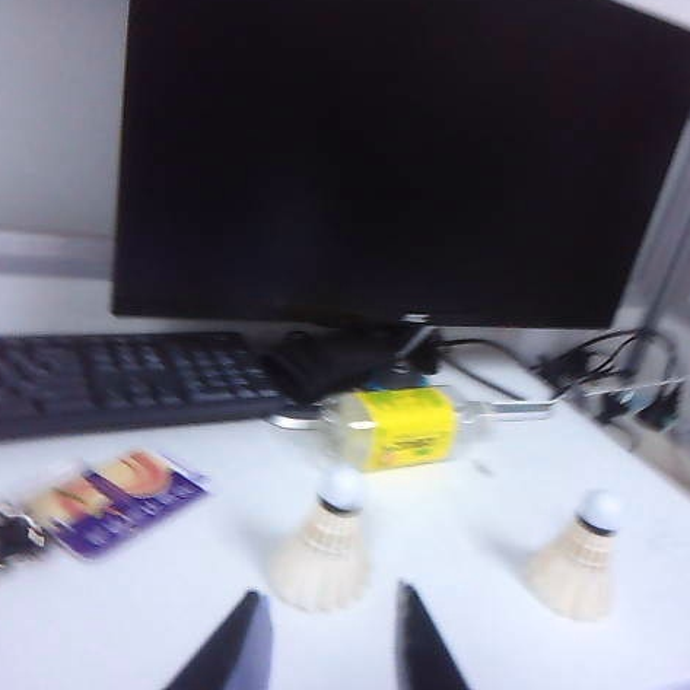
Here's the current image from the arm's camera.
The card at (x=117, y=498) within 200 mm of the fingers' ends? Write 1 for yes and 0 for no.
Answer: 0
